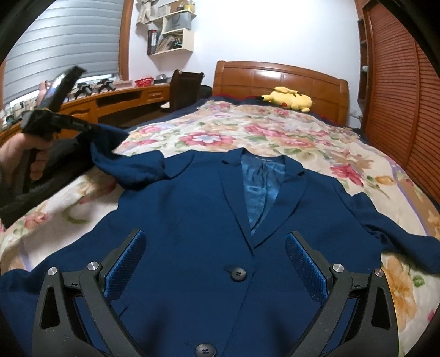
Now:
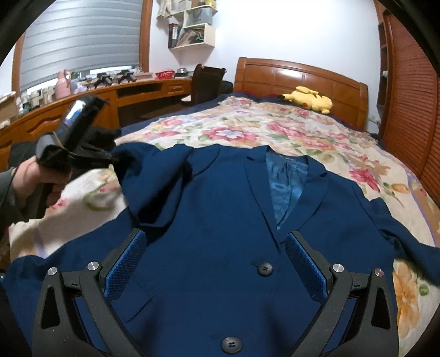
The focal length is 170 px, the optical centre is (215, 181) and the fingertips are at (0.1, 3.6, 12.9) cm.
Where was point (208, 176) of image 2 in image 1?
[180, 183]
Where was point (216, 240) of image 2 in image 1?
[188, 247]
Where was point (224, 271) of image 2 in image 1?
[196, 278]
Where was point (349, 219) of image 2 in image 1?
[330, 216]
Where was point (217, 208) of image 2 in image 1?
[188, 214]
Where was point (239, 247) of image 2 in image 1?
[211, 252]
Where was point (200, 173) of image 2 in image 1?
[172, 180]
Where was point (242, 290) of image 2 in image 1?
[215, 296]
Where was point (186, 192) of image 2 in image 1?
[158, 200]
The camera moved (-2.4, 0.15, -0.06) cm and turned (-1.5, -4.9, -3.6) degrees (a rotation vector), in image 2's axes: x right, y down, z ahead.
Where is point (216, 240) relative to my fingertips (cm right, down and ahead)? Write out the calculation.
Same point in image 1: (188, 247)
Lens distortion: too large to triangulate
Depth by eye ≈ 21.2 cm
Right of the camera ≈ 0.2 cm
Down from the camera ≈ 7.7 cm
Offset = (right, down, depth) - fingertips = (0.2, 7.7, 21.2) - (0.1, 3.6, 12.9) = (0.1, 4.1, 8.3) cm
Would the fingertips close on that exact spot? no
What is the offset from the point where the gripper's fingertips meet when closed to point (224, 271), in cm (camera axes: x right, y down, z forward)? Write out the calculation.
Same point in image 1: (196, 278)
Lens distortion: too large to triangulate
Depth by eye ≈ 17.2 cm
Right of the camera ≈ 1.0 cm
Down from the camera ≈ 10.2 cm
Offset = (right, down, depth) - fingertips = (1.0, 10.2, 17.2) - (0.1, 3.6, 12.9) = (0.9, 6.6, 4.3) cm
Would the fingertips close on that exact spot? no
